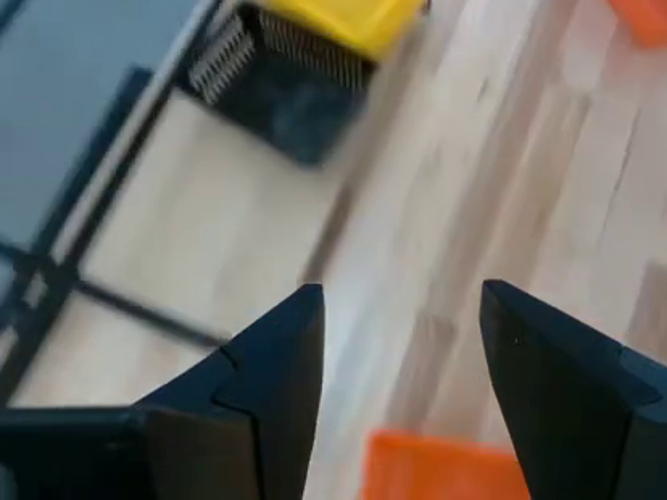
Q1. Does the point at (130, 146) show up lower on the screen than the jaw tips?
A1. No

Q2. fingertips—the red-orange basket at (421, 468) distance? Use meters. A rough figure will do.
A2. About 0.35 meters

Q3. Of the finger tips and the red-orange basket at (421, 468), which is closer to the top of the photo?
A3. The finger tips

